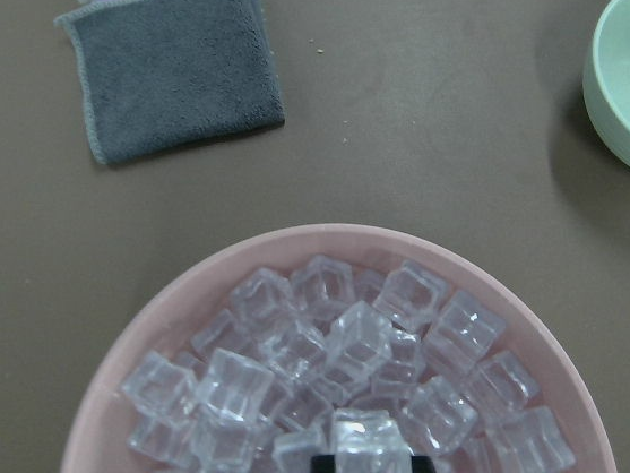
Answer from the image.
Prompt: Is a right pan the correct fix for the ice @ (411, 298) being off-centre? Format: JSON
Response: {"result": "yes"}

Prompt: Suppose a camera move to centre the ice is too large. Which side of centre will the ice end up on, left or right? Format: JSON
Response: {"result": "left"}

